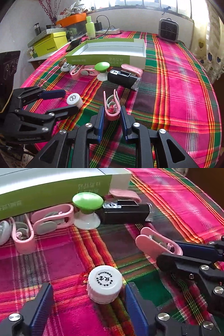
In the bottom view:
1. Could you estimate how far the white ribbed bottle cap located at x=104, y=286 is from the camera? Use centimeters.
11.3 cm
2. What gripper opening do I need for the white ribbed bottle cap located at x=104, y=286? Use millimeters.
26 mm
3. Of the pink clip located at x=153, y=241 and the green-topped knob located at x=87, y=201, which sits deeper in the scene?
The green-topped knob
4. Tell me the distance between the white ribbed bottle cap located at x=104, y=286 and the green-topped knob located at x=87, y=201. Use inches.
3.6 in
